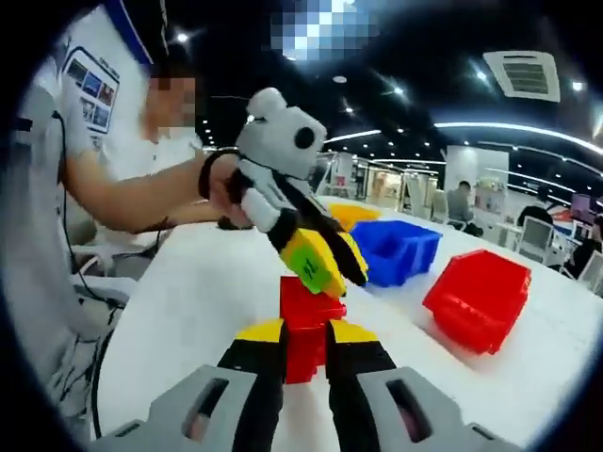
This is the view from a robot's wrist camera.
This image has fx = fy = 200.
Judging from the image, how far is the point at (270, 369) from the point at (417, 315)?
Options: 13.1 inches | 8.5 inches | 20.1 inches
8.5 inches
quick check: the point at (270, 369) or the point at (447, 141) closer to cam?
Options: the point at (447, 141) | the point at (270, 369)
the point at (270, 369)
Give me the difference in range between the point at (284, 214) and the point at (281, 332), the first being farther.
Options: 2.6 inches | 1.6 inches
1.6 inches
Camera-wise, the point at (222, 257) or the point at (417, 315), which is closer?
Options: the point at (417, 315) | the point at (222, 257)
the point at (417, 315)
